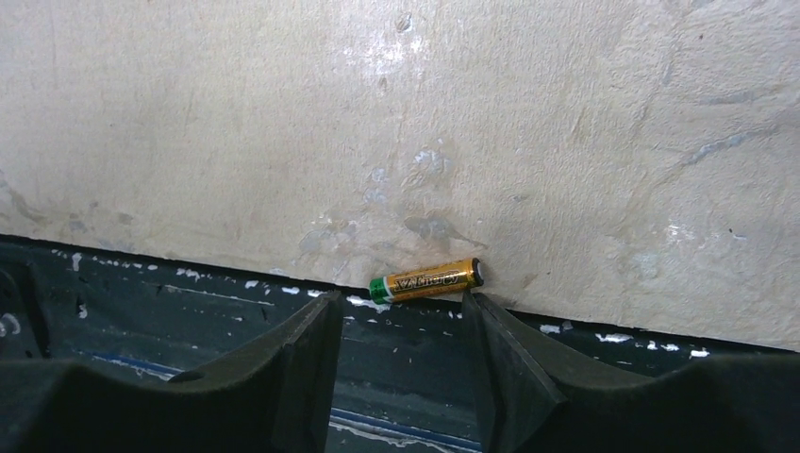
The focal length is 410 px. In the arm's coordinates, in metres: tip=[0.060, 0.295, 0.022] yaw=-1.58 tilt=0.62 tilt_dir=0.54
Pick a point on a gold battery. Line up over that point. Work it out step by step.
Gold battery: at (426, 280)
Where the gripper would land: (408, 296)
Gap right in the image ~ 0.007 m
Gap up in the image ~ 0.007 m
Image right, in the arm's axes = (cos(yaw), sin(yaw)) = (cos(-1.58), sin(-1.58)) = (-0.009, -1.000)
Image up, in the arm's axes = (-sin(yaw), cos(yaw)) = (1.000, -0.009)
Move = gap right * image right + gap up * image up = 0.007 * (-0.009, -1.000) + 0.007 * (1.000, -0.009) = (0.007, -0.007) m
Goal = tip + move = (0.060, 0.295) + (0.007, -0.007) = (0.067, 0.288) m
Length of the move = sqrt(0.007**2 + (-0.007)**2) = 0.010 m
Lined up already (within 0.02 m)? 0.010 < 0.02, so yes
